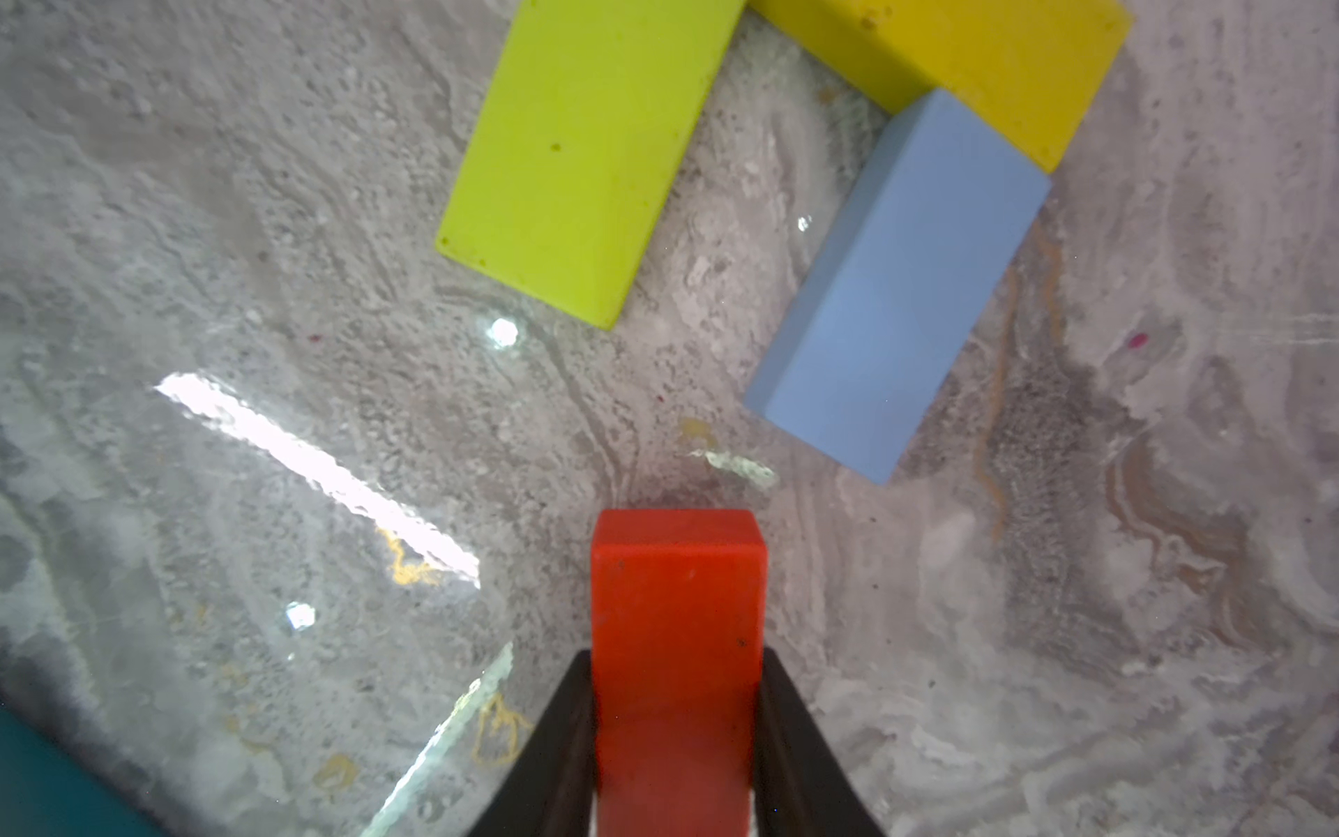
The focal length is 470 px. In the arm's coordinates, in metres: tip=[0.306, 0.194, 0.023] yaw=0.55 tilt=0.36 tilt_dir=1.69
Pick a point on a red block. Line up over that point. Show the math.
Red block: at (678, 578)
Going straight down, the gripper lands at: (672, 678)
Error right in the picture ~ -0.002 m
Error up in the picture ~ 0.027 m
Picture right, in the arm's axes = (cos(yaw), sin(yaw)) = (cos(0.55), sin(0.55)) = (0.853, 0.523)
Picture up, in the arm's axes = (-sin(yaw), cos(yaw)) = (-0.523, 0.853)
Move = error right * picture right + error up * picture up = -0.002 * (0.853, 0.523) + 0.027 * (-0.523, 0.853) = (-0.016, 0.022) m
New position = tip + move = (0.306, 0.194) + (-0.016, 0.022) = (0.290, 0.216) m
Distance to move = sqrt((-0.016)**2 + 0.022**2) = 0.027 m
Lined up before the move (within 0.02 m)? 0.027 >= 0.02, so no
